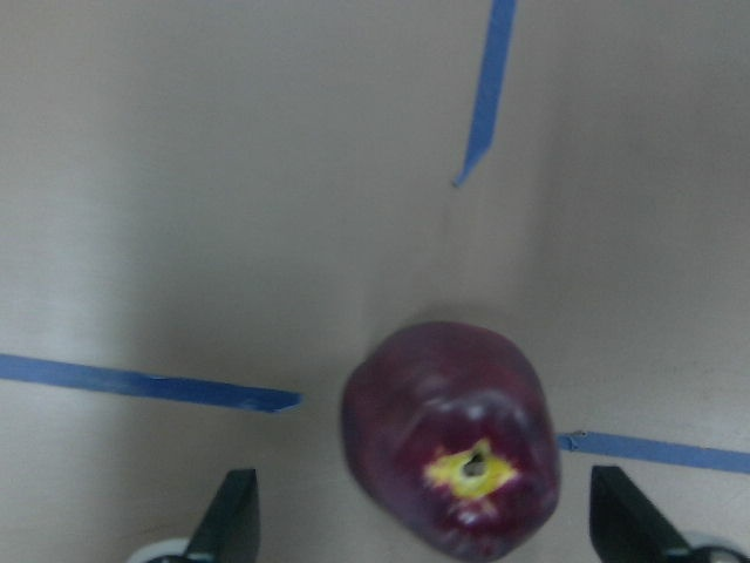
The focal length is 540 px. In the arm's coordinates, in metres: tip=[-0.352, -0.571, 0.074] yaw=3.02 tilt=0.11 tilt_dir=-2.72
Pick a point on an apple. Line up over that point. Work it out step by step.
Apple: pixel (449, 436)
Where the gripper would land: (413, 461)
Error right in the picture ≈ 0.012 m
Error up in the picture ≈ 0.008 m
Picture right, in the arm's axes = (cos(yaw), sin(yaw)) = (cos(3.02), sin(3.02)) = (-0.993, 0.121)
Picture up, in the arm's axes = (-sin(yaw), cos(yaw)) = (-0.121, -0.993)
Move = error right * picture right + error up * picture up = 0.012 * (-0.993, 0.121) + 0.008 * (-0.121, -0.993) = (-0.013, -0.006) m
Goal = tip + move = (-0.352, -0.571) + (-0.013, -0.006) = (-0.365, -0.577) m
Distance to move = sqrt((-0.013)^2 + (-0.006)^2) = 0.014 m
Lined up already (within 0.02 m)? 0.014 < 0.02, so yes
